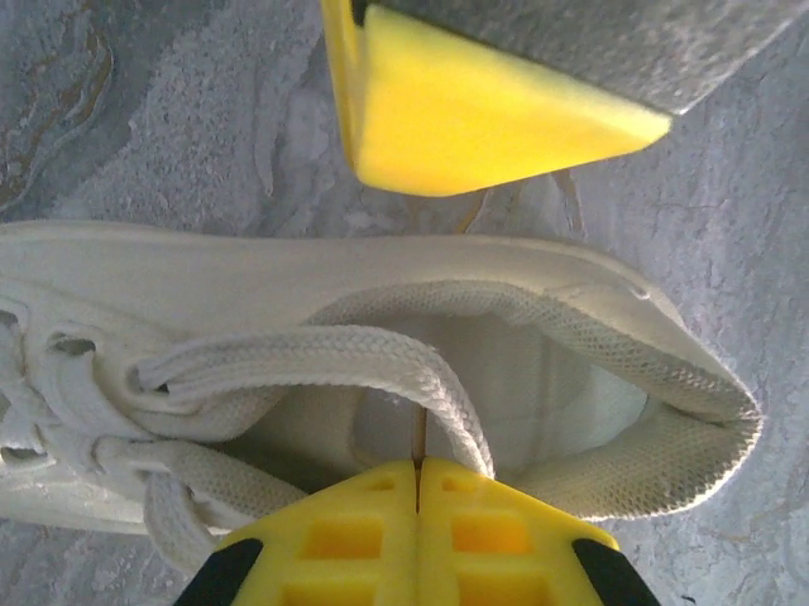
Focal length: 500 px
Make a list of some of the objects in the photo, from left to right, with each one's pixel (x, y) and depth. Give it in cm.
1. white canvas shoe: [180, 389], 9.2 cm
2. yellow and grey block: [425, 109], 4.9 cm

